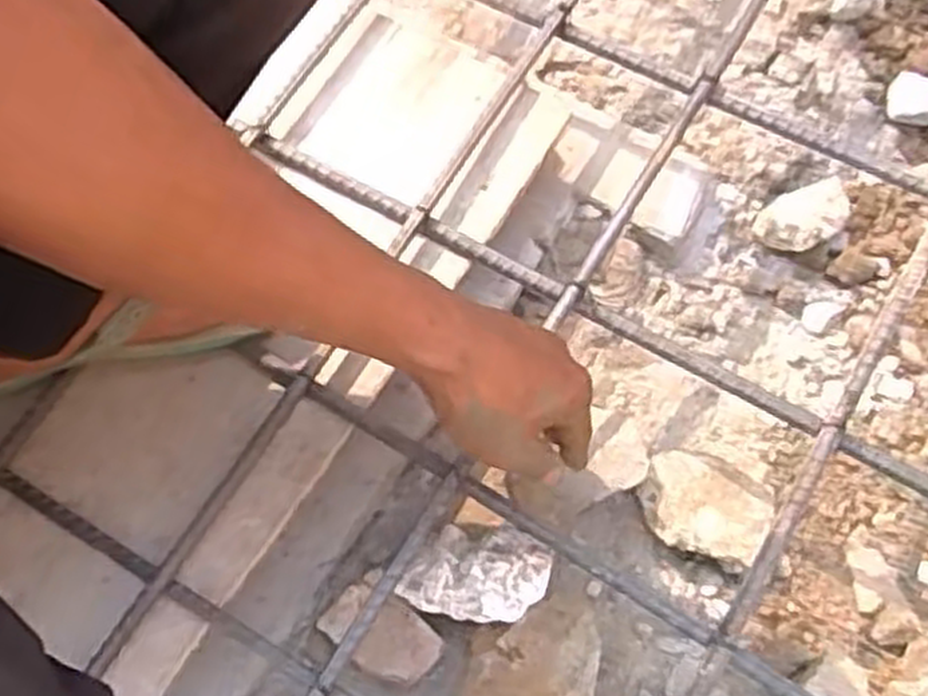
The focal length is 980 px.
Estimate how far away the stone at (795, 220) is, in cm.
73.0
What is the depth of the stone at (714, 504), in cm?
66.0
